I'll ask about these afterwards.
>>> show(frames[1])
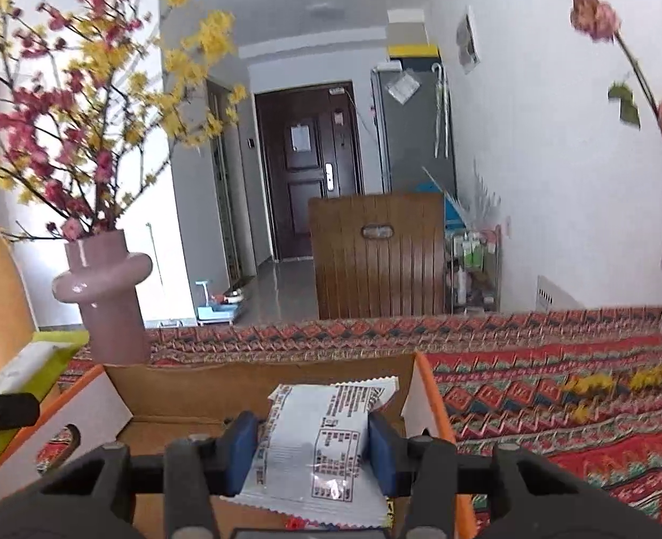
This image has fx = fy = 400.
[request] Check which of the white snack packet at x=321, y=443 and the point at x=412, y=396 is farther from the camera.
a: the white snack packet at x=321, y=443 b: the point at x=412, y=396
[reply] b
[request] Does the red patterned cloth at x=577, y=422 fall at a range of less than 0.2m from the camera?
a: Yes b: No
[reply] b
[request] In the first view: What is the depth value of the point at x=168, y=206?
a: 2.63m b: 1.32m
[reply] a
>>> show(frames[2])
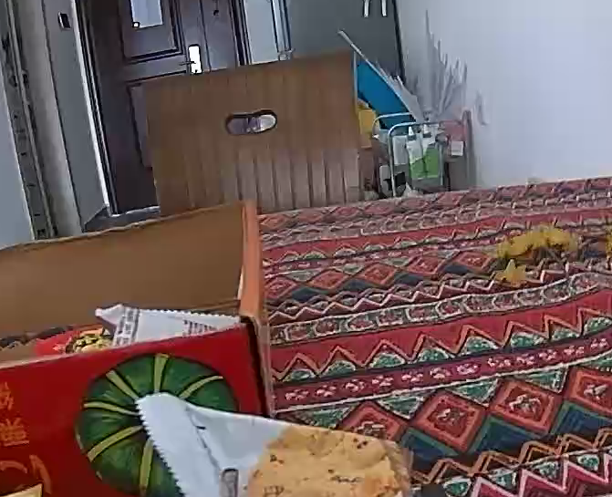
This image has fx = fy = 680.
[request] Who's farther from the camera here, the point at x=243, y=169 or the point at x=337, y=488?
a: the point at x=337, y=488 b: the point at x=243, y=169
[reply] b
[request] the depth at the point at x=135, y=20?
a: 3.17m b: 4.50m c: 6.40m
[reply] b
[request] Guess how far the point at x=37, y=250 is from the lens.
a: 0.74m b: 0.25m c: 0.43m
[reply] c
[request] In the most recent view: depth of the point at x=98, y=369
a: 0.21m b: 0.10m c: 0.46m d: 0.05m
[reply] a
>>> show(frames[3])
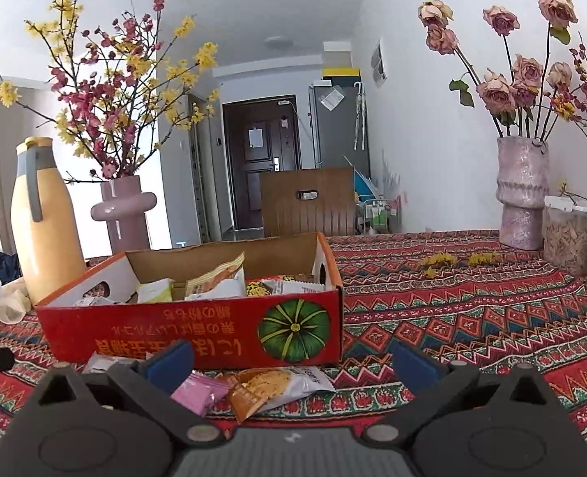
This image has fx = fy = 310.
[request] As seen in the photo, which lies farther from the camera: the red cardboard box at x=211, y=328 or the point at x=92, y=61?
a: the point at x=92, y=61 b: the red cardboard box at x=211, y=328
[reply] a
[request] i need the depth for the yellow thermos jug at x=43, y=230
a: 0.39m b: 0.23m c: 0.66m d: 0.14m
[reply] a
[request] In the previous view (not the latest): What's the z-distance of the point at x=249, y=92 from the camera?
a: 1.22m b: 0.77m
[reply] a
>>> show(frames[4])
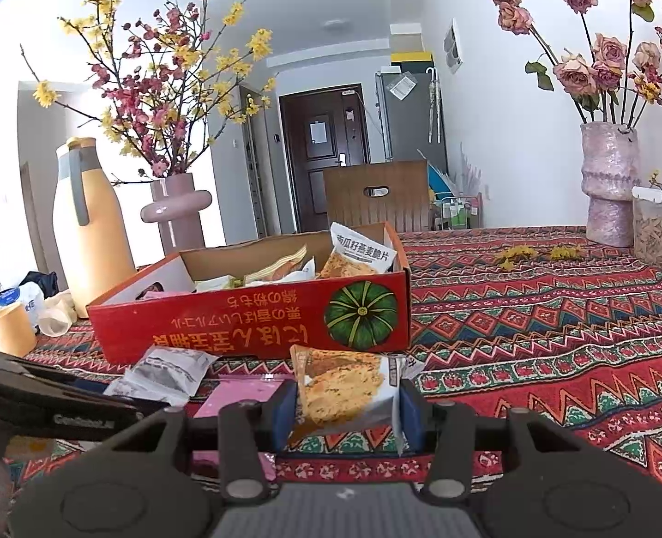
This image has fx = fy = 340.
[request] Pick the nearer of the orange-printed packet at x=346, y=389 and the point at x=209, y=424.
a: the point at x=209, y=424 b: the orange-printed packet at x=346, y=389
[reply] a
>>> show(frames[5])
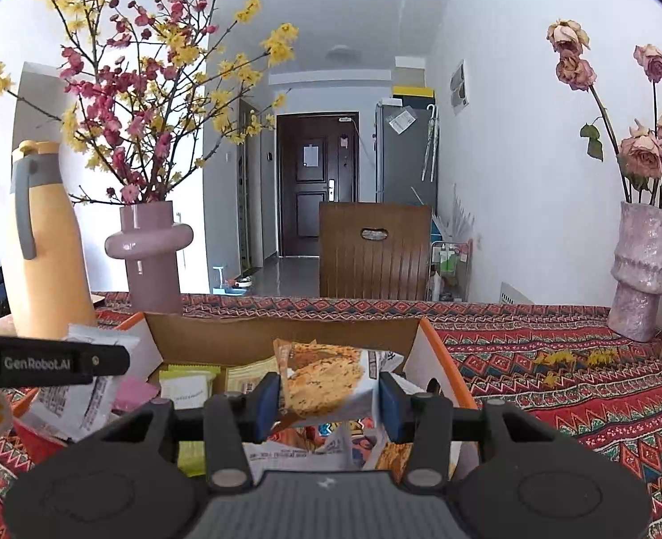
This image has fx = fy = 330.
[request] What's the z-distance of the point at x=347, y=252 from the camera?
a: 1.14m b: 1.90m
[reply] a
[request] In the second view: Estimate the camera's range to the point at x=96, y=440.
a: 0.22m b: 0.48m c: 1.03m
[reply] a
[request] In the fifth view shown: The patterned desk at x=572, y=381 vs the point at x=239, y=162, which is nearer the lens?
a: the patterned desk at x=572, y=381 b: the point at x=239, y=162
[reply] a
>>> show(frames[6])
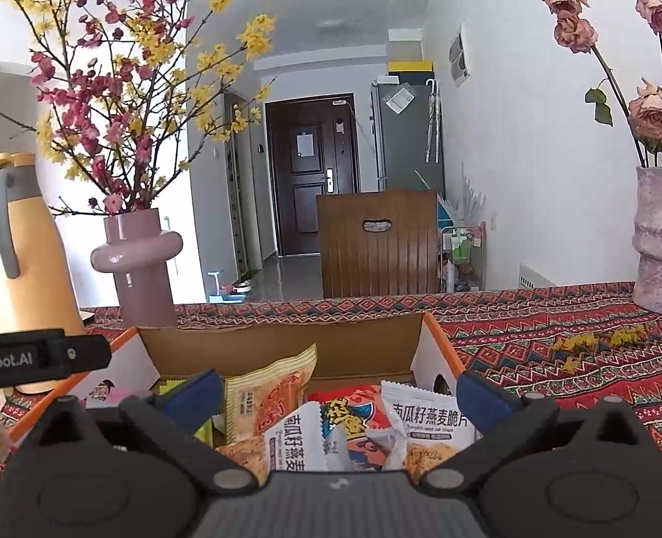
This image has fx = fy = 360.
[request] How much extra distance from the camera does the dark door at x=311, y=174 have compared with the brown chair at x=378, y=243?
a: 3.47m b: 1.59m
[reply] a
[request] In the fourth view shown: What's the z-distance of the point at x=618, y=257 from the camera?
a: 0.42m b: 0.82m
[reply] a
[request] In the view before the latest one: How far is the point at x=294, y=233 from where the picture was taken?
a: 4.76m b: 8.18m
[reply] a
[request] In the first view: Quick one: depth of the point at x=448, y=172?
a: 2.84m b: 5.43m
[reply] a
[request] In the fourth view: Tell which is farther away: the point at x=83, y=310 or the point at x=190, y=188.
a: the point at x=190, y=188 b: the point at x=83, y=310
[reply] a
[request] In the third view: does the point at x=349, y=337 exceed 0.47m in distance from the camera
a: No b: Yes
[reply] a
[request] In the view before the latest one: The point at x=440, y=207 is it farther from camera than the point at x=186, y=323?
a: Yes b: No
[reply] a
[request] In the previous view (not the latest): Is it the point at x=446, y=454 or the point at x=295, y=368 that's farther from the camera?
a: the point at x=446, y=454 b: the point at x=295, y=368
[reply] b
